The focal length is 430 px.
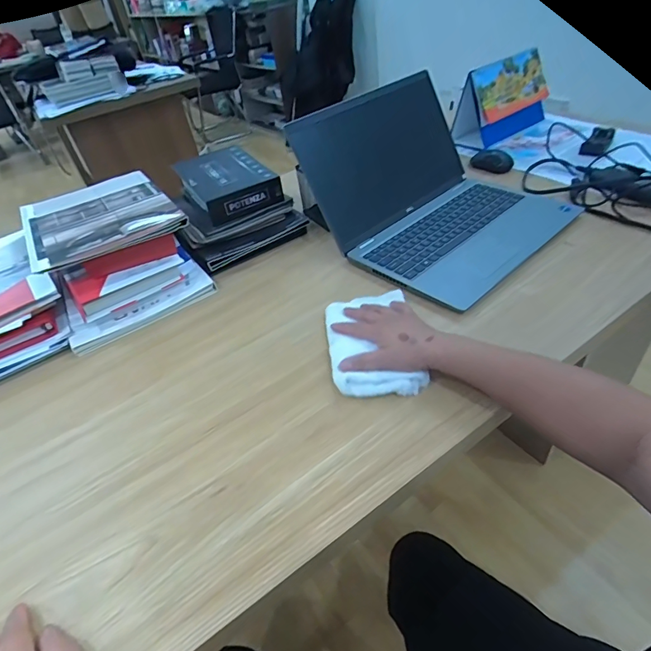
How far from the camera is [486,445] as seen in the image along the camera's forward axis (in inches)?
46.59

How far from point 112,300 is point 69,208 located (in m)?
0.222

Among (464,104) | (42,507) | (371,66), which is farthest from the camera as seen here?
(371,66)

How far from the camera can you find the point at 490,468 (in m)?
1.154

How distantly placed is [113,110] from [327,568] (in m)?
2.142

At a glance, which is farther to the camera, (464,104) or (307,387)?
(464,104)

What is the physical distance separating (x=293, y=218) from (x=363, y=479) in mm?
504

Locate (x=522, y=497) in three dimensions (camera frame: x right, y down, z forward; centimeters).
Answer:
(50.6, 44.1, 109.4)

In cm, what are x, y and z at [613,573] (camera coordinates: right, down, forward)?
(65.9, 56.8, 97.3)

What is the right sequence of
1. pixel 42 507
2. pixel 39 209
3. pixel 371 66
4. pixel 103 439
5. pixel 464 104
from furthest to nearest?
pixel 371 66 → pixel 464 104 → pixel 39 209 → pixel 103 439 → pixel 42 507

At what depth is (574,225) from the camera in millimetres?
741

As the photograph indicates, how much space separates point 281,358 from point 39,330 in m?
0.374

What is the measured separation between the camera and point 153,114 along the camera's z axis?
6.952 feet

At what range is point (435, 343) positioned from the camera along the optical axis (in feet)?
1.581

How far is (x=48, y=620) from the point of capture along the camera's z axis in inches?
14.44

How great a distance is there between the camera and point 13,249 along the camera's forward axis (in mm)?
721

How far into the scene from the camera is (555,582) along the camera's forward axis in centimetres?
94.9

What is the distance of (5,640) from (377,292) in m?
0.548

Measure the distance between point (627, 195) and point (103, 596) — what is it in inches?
37.06

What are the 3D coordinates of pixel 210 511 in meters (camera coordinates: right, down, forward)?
(-0.116, 0.187, 0.429)

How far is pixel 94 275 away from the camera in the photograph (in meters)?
0.645

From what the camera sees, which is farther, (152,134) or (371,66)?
(371,66)
